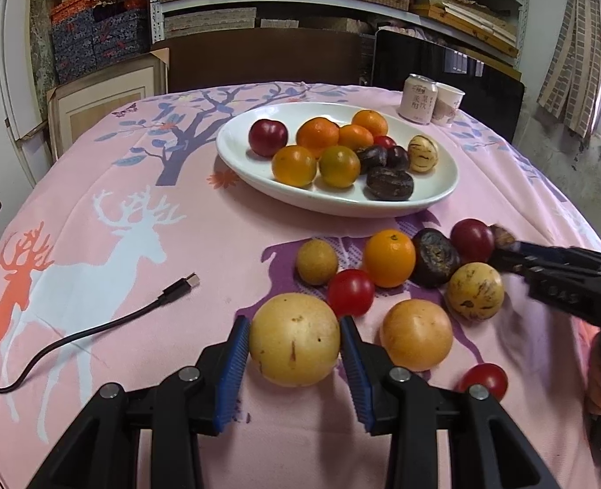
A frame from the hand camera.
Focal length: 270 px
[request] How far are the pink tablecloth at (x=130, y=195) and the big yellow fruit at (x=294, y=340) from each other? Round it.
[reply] about 23 centimeters
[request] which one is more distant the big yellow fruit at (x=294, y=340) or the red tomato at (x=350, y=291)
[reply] the red tomato
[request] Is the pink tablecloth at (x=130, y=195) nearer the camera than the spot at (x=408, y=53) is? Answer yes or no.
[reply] yes
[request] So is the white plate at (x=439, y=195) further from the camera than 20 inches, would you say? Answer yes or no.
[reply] no
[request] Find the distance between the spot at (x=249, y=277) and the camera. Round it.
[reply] about 18 centimeters
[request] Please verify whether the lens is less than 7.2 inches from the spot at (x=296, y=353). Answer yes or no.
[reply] yes
